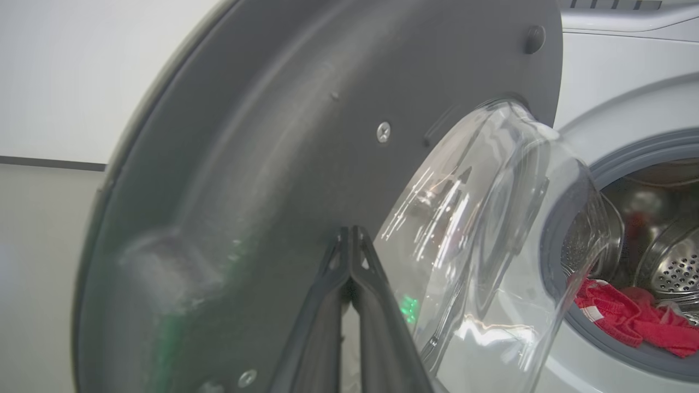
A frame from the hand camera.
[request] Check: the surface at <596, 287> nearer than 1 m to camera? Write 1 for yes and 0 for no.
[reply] 1
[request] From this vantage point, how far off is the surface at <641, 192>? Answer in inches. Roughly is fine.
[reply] 22 in, roughly.
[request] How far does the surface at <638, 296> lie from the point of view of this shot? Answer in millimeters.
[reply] The camera is 448 mm from the surface at <638, 296>.
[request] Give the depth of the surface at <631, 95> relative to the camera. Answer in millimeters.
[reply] 304 mm from the camera.
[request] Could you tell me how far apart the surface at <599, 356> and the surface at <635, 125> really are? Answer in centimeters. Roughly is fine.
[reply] About 35 cm apart.
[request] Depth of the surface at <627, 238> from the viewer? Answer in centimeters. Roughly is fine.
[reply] 59 cm from the camera.
